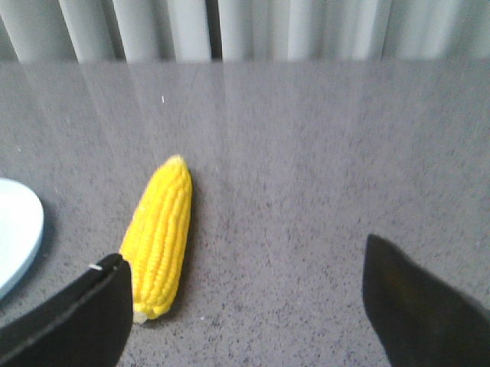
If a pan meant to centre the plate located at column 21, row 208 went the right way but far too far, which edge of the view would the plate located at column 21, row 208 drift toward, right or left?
right
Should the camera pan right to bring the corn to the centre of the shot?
no
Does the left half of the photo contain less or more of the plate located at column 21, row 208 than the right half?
more
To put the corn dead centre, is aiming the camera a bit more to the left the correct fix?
yes
